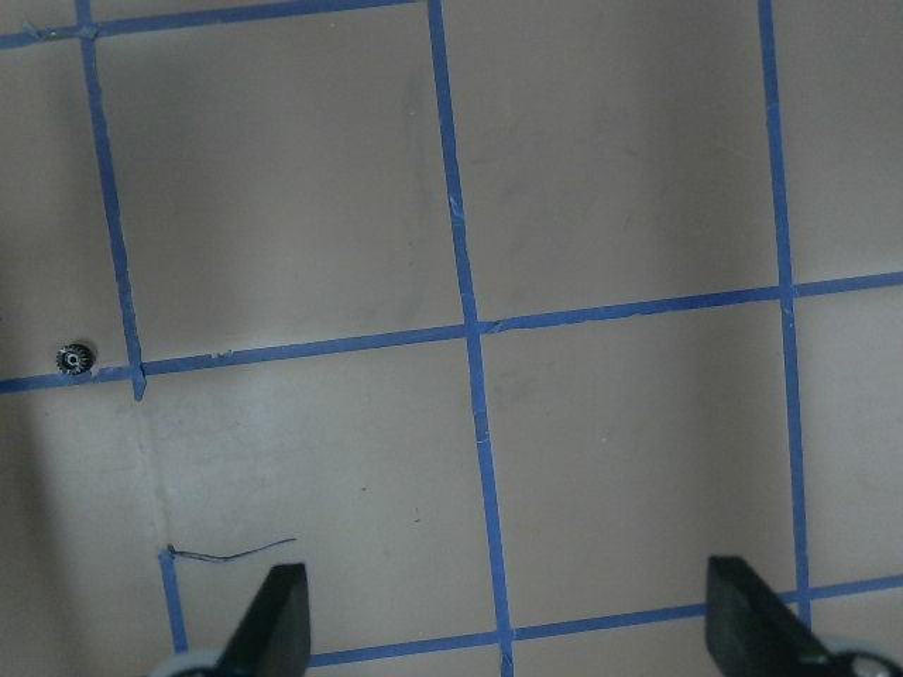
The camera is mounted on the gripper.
**How much does the wrist need to advance for the fingertips to be even with the small black toothed bearing gear at (74, 358)?**
Roughly 31.4 cm.

**To center the small black toothed bearing gear at (74, 358) on the gripper's axis, what sideways and vertical motion is required?**
I'd say 28.7 cm left and 0.8 cm up.

